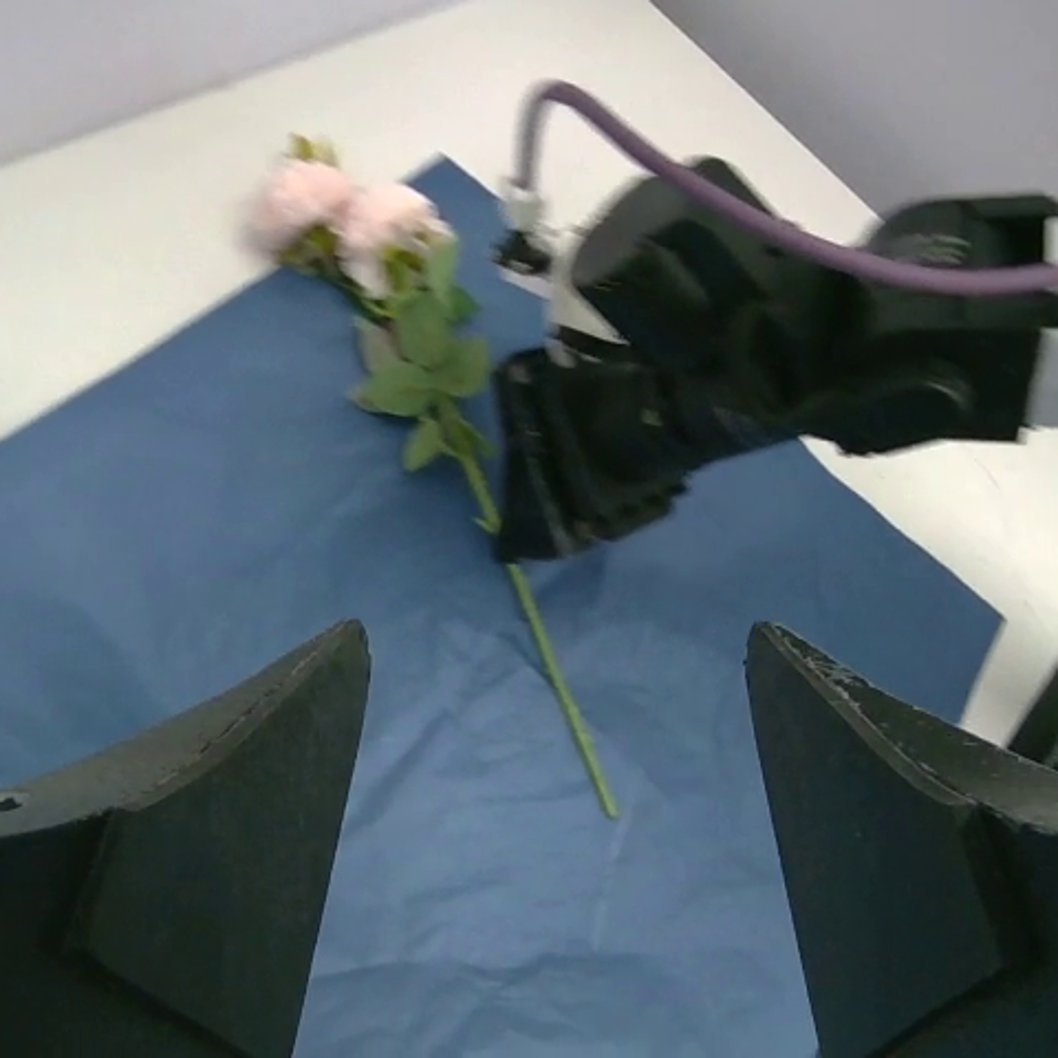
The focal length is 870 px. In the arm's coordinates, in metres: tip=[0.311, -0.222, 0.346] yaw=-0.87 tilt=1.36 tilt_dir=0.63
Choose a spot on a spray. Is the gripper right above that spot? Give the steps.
Spray: pixel (433, 375)
Going straight down, the gripper lands at: (372, 857)
Offset right in the image ≈ 0.007 m
Offset up in the image ≈ 0.272 m
Image right, in the arm's axes = (cos(yaw), sin(yaw)) = (cos(-0.87), sin(-0.87)) = (0.645, -0.764)
Image up, in the arm's axes = (-sin(yaw), cos(yaw)) = (0.764, 0.645)
Move = offset right * image right + offset up * image up = 0.007 * (0.645, -0.764) + 0.272 * (0.764, 0.645) = (0.212, 0.170) m
New position = tip + move = (0.311, -0.222) + (0.212, 0.170) = (0.523, -0.052) m
Length of the move = sqrt(0.212^2 + 0.170^2) = 0.272 m
Lined up (within 0.02 m)? 0.272 >= 0.02, so no
